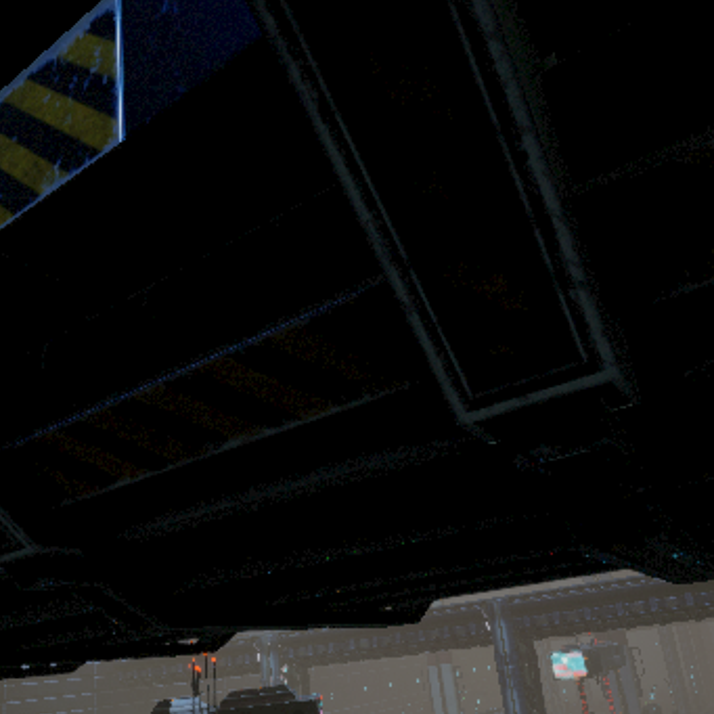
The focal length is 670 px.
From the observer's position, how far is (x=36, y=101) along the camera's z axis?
4.40 feet

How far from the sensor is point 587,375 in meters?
0.96

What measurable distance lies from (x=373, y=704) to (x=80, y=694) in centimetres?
3534

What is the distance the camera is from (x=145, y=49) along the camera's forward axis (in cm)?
118

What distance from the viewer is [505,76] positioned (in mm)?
834

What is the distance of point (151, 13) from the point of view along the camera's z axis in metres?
1.20

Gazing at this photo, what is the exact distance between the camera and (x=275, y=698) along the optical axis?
43.4ft

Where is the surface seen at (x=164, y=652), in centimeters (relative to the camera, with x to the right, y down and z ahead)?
(-104, 159, 335)

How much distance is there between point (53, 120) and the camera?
50.6 inches

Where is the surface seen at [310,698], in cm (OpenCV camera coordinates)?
(-103, 759, 1371)

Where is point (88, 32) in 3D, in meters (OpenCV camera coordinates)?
(-0.48, -0.55, 1.30)

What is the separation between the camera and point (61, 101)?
1288 mm

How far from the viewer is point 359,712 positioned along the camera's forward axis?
61.3m
